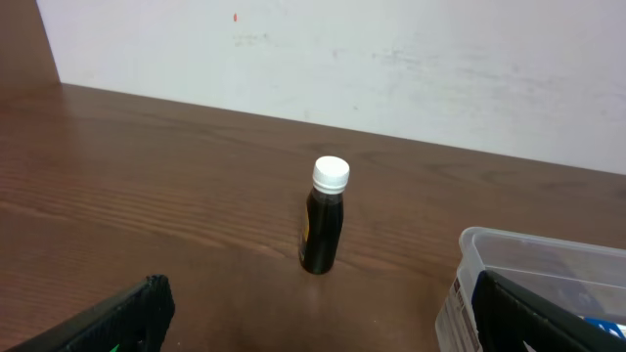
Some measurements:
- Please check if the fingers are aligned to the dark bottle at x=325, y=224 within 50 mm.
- No
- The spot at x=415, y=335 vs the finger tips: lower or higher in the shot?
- Lower
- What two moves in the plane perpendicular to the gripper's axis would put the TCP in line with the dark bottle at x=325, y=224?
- 0.9 cm right, 8.7 cm down
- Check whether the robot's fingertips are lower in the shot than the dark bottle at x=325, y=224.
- Yes
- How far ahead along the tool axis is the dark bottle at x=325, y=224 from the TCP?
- ~16.0 cm
